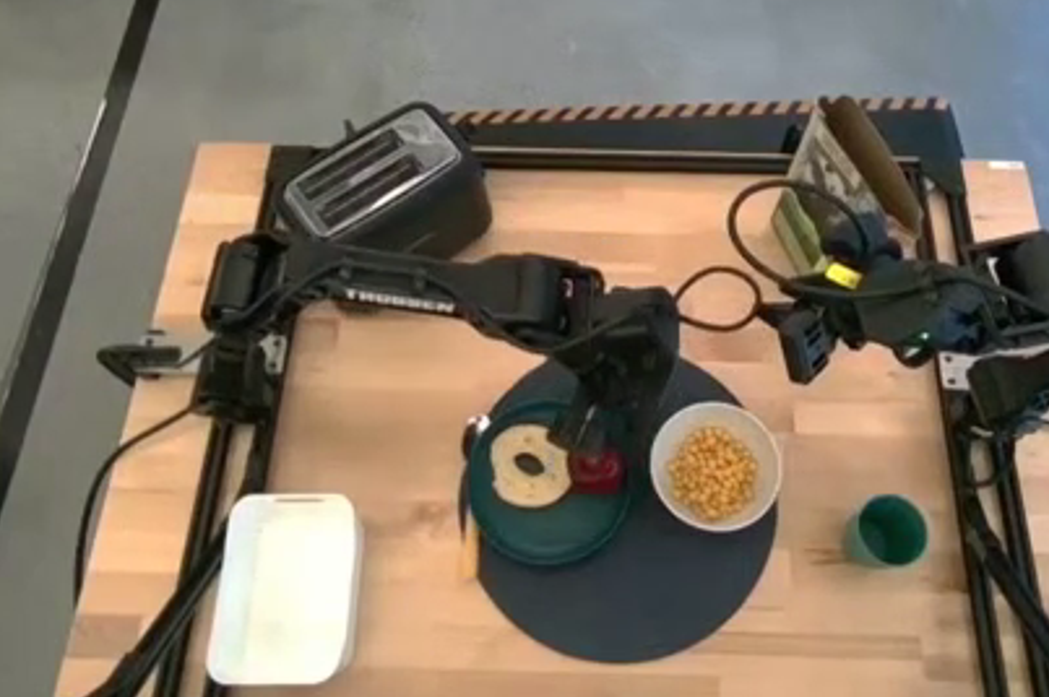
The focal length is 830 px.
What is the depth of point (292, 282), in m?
0.663
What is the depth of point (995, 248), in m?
0.627
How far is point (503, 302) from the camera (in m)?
0.691
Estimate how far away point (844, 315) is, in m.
0.705
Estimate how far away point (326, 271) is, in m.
0.672
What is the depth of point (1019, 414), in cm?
89.5
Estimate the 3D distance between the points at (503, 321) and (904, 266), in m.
0.316
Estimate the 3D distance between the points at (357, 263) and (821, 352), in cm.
38.8
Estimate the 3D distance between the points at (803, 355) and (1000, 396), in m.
0.368
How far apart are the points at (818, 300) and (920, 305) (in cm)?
20.4
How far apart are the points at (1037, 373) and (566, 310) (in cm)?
51.7
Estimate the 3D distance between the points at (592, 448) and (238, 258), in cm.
37.0
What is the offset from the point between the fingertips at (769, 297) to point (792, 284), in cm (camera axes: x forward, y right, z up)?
-0.1, 2.2, 1.2
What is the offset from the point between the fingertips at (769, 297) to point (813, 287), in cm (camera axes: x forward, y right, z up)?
-1.3, 3.9, 1.0
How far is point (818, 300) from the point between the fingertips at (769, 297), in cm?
4.6
